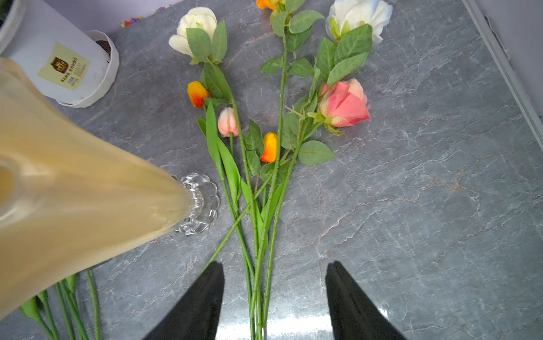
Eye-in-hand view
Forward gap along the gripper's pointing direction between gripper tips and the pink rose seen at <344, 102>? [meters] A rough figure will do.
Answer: 0.18
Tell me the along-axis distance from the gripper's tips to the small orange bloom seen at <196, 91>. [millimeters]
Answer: 266
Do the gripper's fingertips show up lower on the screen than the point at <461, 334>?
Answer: no
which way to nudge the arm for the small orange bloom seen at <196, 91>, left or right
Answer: left
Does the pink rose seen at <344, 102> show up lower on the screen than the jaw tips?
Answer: no
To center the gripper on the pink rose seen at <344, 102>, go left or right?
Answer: right
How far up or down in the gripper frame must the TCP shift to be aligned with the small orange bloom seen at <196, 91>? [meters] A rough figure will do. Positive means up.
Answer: 0.05
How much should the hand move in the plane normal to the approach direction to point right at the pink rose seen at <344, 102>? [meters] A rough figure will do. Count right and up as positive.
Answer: [0.08, 0.05]
